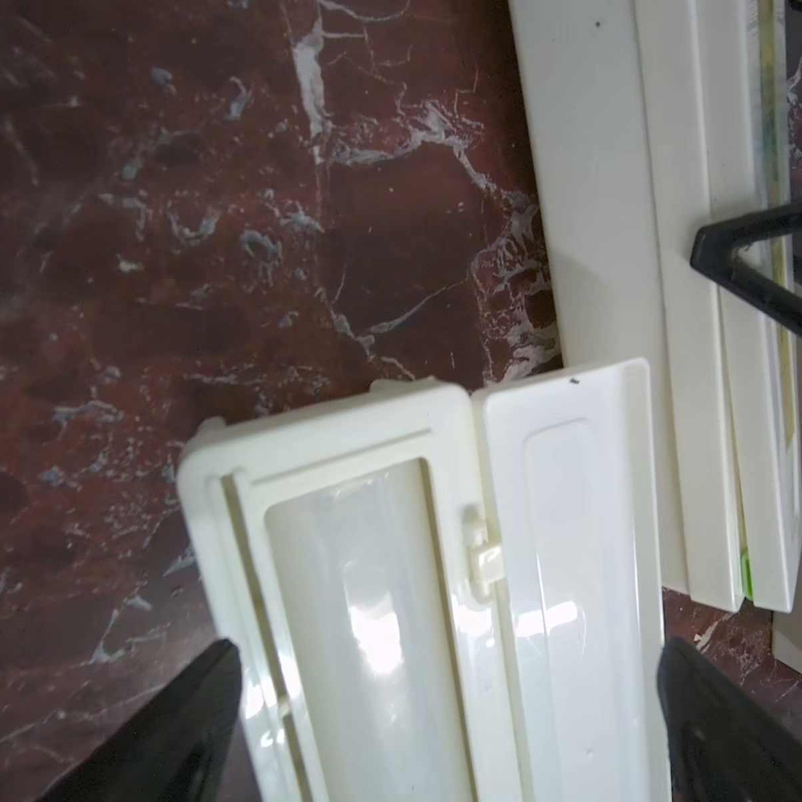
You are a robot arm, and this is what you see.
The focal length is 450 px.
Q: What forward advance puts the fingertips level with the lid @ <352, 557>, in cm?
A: ~5.5 cm
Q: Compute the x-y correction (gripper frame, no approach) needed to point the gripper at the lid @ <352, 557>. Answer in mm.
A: 33 mm to the left, then 29 mm down
